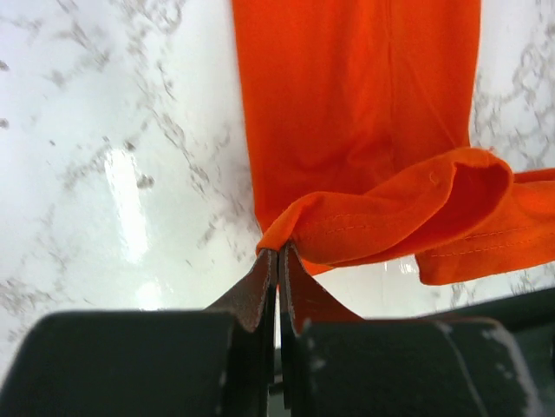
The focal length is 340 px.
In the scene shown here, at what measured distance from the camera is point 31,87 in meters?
0.20

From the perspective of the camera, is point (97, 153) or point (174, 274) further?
point (174, 274)

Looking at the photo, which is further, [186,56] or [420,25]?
[420,25]

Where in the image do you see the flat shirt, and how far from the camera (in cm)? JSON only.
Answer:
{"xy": [355, 104], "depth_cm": 23.7}

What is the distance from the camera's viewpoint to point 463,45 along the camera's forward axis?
0.25 metres

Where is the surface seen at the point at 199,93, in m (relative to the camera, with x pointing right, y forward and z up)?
(-0.055, 0.223, 0.076)

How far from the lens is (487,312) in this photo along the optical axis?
12.22 inches

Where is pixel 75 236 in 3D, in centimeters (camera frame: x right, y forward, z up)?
(-13.5, 22.0, -1.7)

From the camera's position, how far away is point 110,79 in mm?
210

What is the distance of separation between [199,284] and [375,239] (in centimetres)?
14.8

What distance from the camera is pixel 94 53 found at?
20.5cm

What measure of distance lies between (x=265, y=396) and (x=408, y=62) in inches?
9.70

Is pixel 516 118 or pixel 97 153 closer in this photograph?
pixel 97 153

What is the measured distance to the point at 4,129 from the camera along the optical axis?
0.660 ft

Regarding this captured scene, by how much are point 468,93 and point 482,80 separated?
0.02 metres

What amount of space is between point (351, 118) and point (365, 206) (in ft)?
0.38

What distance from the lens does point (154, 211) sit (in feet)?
0.75

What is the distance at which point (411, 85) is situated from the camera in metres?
0.25
